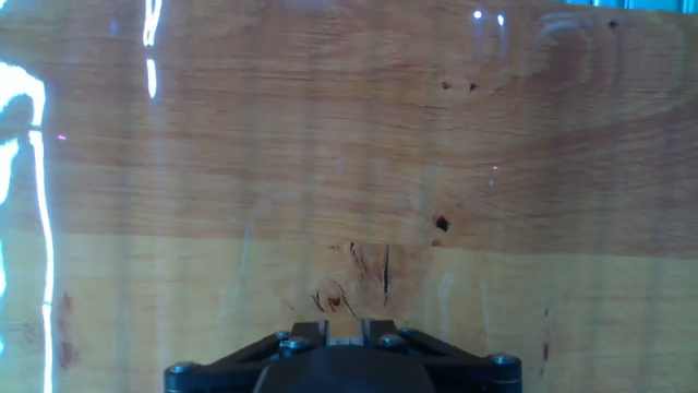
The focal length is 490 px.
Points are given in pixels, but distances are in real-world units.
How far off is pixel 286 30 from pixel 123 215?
15.9 cm

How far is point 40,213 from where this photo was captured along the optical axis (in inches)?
12.57

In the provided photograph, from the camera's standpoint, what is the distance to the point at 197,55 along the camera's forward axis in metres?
0.315

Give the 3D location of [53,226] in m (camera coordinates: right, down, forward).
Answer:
(-0.193, 0.022, 0.320)

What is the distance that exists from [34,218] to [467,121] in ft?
0.943

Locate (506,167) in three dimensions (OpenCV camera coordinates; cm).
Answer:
(10.1, -1.6, 32.4)

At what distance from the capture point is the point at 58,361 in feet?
1.072

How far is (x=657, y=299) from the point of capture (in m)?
0.334

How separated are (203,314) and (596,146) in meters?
0.282

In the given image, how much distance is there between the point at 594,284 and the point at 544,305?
0.119 ft

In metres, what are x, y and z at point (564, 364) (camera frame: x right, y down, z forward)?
(0.144, 0.116, 0.336)

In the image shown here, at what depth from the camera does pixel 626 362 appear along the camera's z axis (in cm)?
33.7

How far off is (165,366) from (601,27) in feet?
1.189

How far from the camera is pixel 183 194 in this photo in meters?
0.321

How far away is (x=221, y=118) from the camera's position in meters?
0.318

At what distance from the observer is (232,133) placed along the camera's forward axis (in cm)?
31.9

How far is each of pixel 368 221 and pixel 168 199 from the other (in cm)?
13.1

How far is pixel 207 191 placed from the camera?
32.1 centimetres
